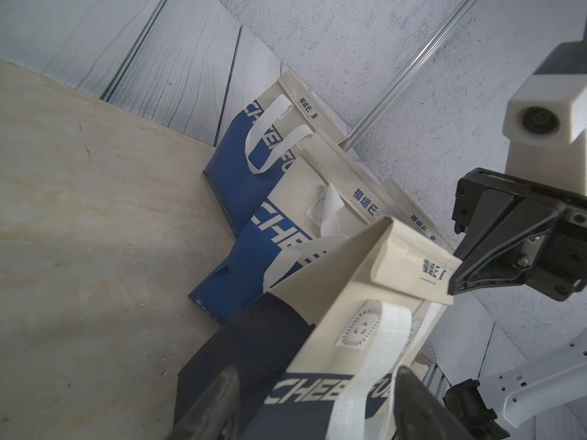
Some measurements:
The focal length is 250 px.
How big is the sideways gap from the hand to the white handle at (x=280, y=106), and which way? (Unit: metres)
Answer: 0.050 left
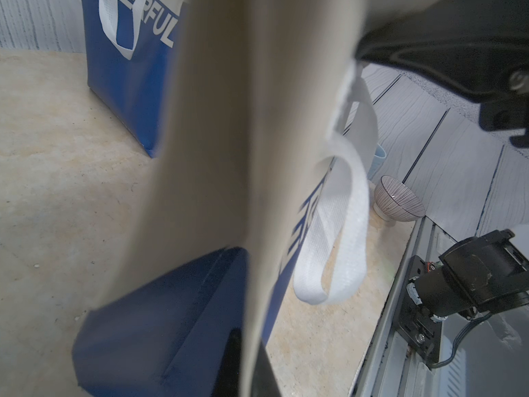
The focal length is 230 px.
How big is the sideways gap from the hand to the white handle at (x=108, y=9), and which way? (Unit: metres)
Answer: 0.156 left
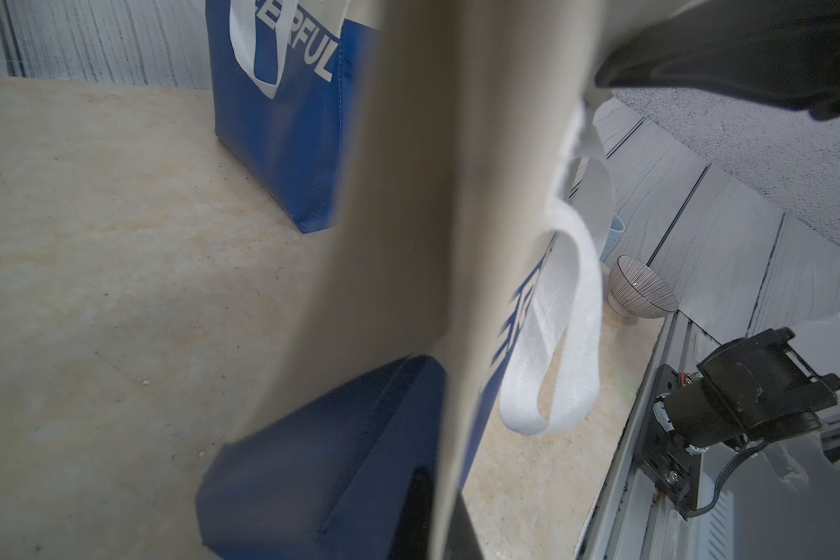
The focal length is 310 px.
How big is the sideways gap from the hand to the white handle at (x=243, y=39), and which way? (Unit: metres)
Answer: 0.159 left
